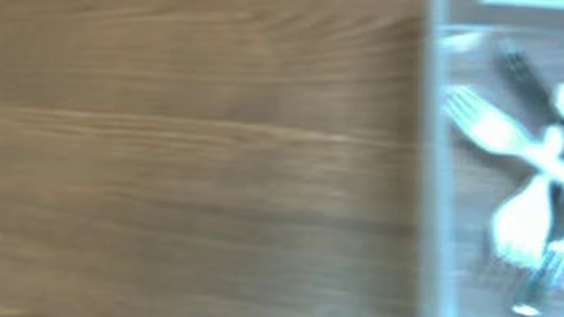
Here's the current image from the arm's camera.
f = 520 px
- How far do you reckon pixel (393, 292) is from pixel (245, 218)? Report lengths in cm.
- 10 cm.
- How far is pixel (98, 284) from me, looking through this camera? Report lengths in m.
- 0.32 m.
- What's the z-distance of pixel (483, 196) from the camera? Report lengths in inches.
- 14 in.
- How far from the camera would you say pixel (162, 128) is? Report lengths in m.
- 0.38 m.
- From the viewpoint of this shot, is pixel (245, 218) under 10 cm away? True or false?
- False.
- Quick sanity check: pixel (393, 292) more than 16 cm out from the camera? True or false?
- True.
